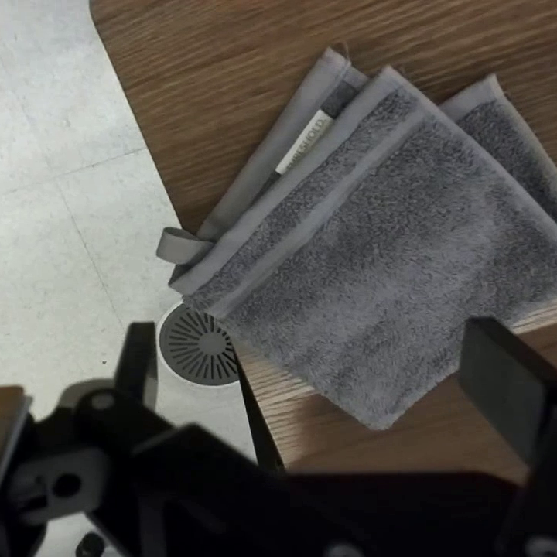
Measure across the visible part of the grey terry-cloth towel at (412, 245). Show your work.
Physical size ~ 18.6 cm
Edges: (288, 371), (496, 161)
Apparent size = sqrt((496 - 288)**2 + (371 - 161)**2) = 296 px
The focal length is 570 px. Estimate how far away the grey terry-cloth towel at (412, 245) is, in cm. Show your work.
Depth = focal length * physical size / apparent size = 570 * 18.6 / 296 = 35.8 cm
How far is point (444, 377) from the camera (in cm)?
38.3
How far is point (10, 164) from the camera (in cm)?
110.6
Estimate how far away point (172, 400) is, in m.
1.395
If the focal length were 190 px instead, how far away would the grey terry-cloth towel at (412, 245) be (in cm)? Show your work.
Depth = focal length * physical size / apparent size = 190 * 18.6 / 296 = 11.9 cm
